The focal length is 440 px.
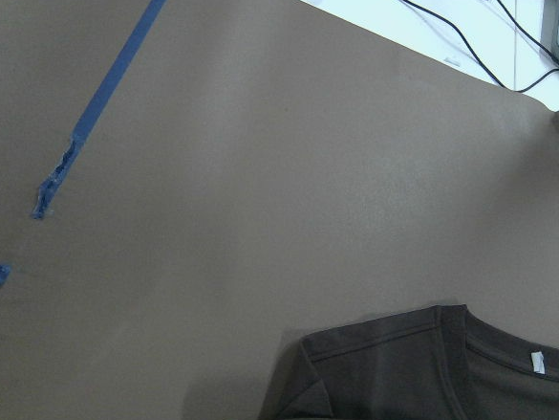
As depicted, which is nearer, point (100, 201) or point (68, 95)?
point (100, 201)

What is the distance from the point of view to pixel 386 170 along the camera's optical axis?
34.2cm

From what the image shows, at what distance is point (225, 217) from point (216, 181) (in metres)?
0.027

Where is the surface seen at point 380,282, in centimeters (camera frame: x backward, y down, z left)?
(-30.5, 5.0, -6.9)

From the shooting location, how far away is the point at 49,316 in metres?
0.243

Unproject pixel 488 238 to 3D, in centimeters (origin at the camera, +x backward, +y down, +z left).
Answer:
(-34.4, 2.2, -16.3)

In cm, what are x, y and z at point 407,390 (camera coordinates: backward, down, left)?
(-28.0, 11.4, -8.1)

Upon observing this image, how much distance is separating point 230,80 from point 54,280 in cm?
18.4

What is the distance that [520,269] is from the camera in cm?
34.1

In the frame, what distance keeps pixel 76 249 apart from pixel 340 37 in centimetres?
27.2

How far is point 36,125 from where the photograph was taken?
281mm

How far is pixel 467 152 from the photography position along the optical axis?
1.221 feet

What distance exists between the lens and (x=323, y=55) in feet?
1.213

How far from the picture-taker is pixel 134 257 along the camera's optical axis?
10.49 inches

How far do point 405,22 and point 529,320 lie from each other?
40.6 centimetres

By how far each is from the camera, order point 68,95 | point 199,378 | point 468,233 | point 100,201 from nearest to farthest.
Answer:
point 199,378
point 100,201
point 68,95
point 468,233

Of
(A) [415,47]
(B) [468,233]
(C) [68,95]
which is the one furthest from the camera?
(A) [415,47]

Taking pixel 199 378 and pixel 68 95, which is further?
pixel 68 95

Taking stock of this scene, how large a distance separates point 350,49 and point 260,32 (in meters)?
0.079

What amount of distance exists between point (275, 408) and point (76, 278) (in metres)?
0.135

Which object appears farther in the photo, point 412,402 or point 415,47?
point 415,47

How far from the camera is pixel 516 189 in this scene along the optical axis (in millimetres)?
371

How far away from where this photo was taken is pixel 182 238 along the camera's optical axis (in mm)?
279
